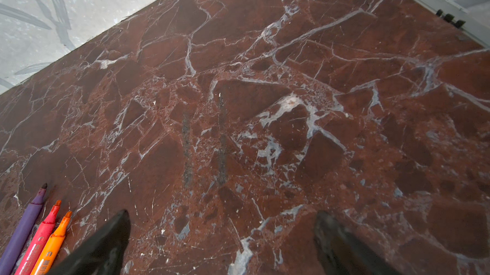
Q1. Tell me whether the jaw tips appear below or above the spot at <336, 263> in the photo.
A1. Above

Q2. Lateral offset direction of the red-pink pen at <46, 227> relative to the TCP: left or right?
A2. Left

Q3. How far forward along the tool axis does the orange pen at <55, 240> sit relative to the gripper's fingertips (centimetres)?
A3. About 7.6 centimetres

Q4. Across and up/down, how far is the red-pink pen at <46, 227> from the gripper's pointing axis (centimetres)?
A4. 22.0 centimetres to the left; 14.1 centimetres down

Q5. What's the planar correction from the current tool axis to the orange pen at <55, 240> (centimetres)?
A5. 19.9 centimetres to the left; 14.5 centimetres down

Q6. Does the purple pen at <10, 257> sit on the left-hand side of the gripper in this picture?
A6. Yes

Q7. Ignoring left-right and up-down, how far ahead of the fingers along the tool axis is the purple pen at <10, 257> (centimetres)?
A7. About 7.5 centimetres

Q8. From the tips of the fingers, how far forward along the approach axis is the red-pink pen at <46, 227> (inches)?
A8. About 3.6 inches

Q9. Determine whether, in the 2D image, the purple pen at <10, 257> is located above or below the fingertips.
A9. Below

